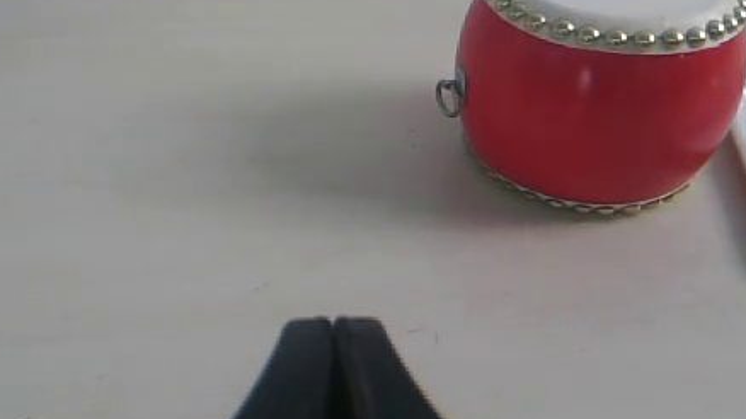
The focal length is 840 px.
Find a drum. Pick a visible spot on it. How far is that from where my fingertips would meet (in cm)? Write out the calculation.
Where the fingertips would meet: at (334, 380), depth ~ 12.0 cm
Drum: at (602, 101), depth ~ 37.5 cm
Ahead = object depth - fingertip depth = 37.5 - 12.0 = 25.5 cm
Right of the fingertips ~ 12.3 cm
Down from the fingertips ~ -5.7 cm
Distance = sqrt(ahead**2 + right**2 + down**2) = sqrt(25.5**2 + 12.3**2 + (-5.7)**2) = 28.9 cm
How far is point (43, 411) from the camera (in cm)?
31.9
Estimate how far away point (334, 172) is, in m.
0.445
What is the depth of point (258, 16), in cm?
59.6
